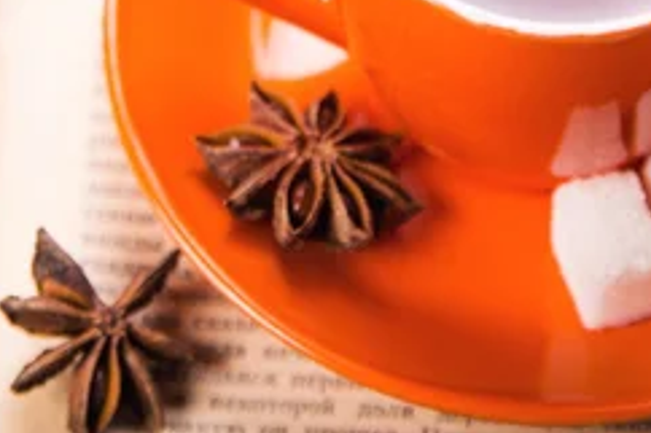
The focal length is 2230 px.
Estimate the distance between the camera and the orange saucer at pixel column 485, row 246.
Approx. 13.4 in
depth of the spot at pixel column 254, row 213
Approx. 13.2 in
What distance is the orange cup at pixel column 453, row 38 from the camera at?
Approx. 11.9 in
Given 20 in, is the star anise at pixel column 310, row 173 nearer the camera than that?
Yes
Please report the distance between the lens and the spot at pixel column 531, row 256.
Approx. 13.4 in
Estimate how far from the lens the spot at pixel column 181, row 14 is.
Approx. 13.9 in
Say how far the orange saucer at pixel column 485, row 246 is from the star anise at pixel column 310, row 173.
Approx. 1.2 in
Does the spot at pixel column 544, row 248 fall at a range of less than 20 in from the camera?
Yes
